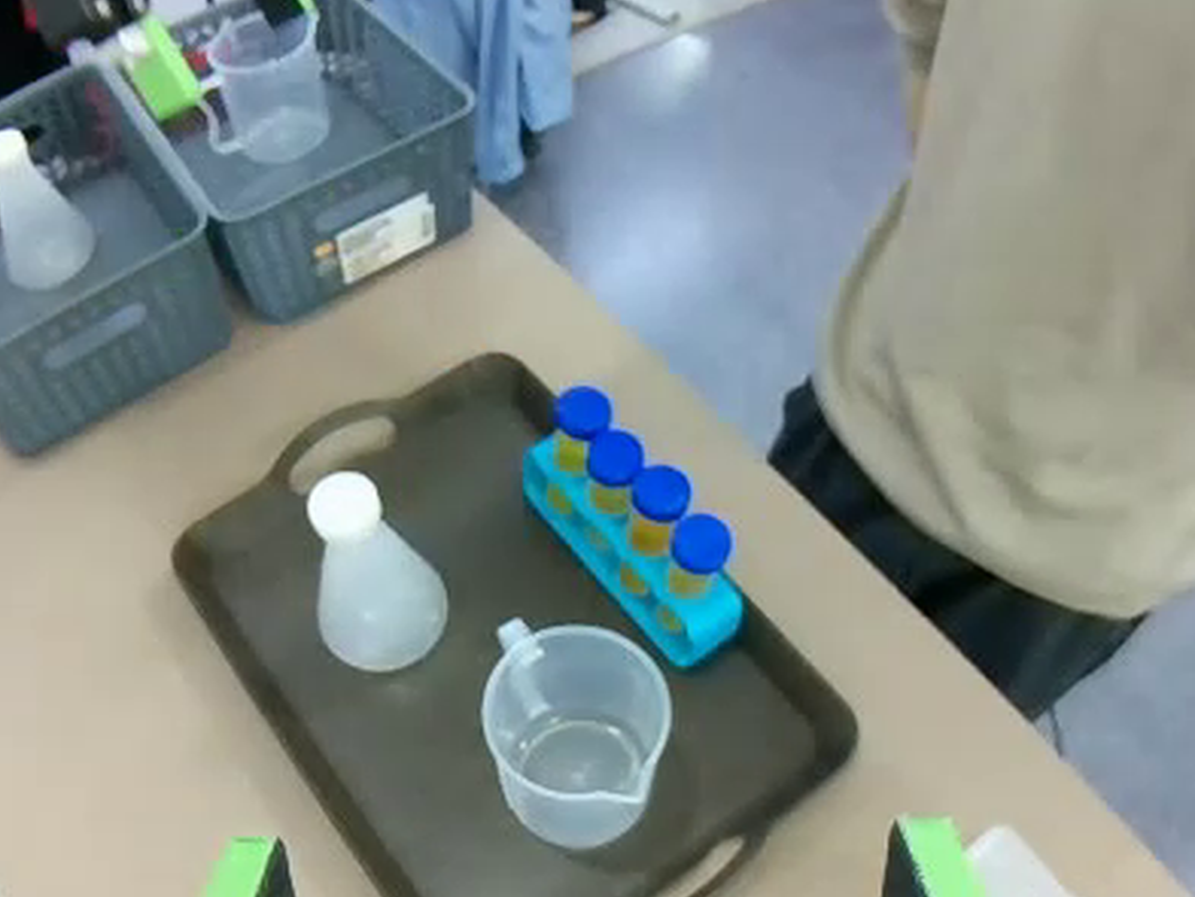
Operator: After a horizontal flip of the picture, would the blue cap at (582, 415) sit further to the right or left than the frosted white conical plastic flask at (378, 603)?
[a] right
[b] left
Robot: [b]
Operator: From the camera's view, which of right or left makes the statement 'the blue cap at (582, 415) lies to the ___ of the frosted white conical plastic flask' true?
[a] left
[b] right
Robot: [b]
